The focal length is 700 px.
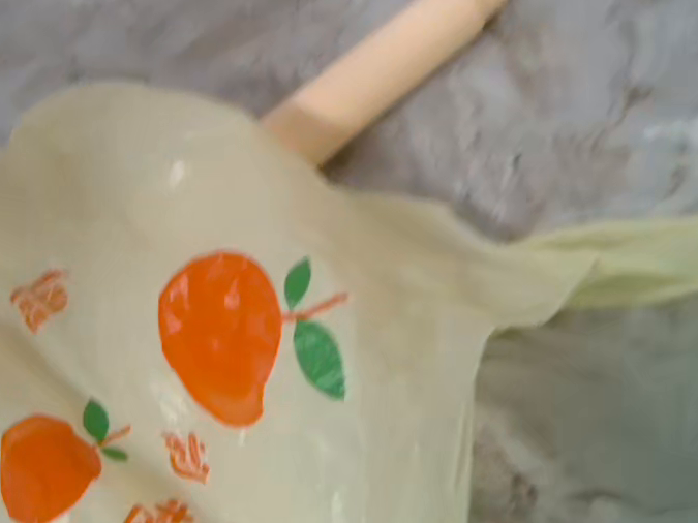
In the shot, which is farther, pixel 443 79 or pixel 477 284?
pixel 443 79

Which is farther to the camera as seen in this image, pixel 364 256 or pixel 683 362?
pixel 683 362

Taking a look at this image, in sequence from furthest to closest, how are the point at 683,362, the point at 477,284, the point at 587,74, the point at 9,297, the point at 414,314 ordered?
the point at 587,74 > the point at 9,297 > the point at 683,362 > the point at 477,284 > the point at 414,314

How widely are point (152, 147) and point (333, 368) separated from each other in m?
0.134

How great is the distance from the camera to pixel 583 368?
0.914 feet

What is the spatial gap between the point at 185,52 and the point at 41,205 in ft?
0.488

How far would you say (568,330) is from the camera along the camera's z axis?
288mm

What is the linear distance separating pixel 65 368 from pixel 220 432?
0.320ft

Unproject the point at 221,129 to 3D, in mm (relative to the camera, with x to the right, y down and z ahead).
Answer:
(-51, -48, 274)

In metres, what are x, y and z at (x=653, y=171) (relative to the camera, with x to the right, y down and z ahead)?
(0.130, -0.035, 0.311)

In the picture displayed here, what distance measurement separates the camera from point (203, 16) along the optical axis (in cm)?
43.4

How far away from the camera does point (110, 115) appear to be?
30.4 cm

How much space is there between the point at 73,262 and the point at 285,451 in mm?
147

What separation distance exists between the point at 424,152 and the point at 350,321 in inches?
6.03

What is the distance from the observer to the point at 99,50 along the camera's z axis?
44.5cm

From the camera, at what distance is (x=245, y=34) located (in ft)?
1.366

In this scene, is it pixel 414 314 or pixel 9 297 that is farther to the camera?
pixel 9 297

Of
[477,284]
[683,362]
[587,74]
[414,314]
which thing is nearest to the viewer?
[414,314]

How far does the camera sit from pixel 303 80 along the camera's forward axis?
38.8 cm

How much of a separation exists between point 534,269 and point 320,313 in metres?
0.089

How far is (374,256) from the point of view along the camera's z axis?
9.40 inches

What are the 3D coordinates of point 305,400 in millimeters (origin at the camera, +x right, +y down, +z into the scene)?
(-14, 40, 209)

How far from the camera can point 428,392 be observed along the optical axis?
206mm
